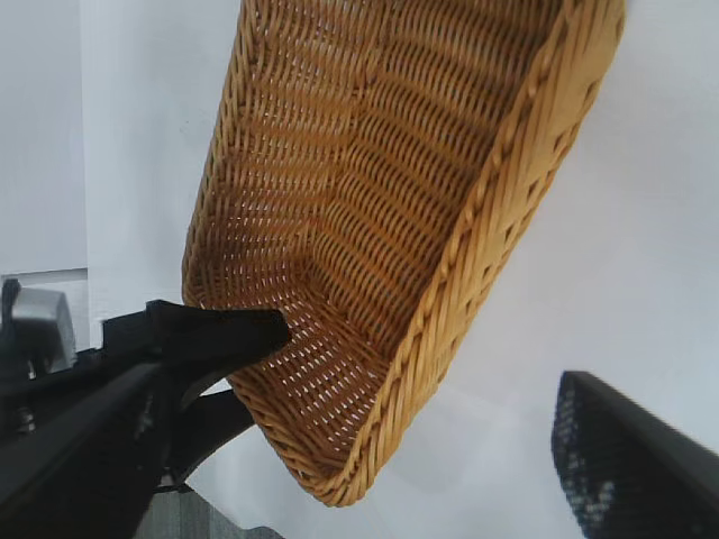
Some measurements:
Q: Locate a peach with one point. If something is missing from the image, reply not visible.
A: not visible
Q: So is the point at column 610, row 267 further from the camera than 10 cm, would you say? Answer yes or no.
A: Yes
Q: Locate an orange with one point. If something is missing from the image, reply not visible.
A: not visible
Q: Point to the basket. If something is missing from the image, reply not visible.
A: column 371, row 201
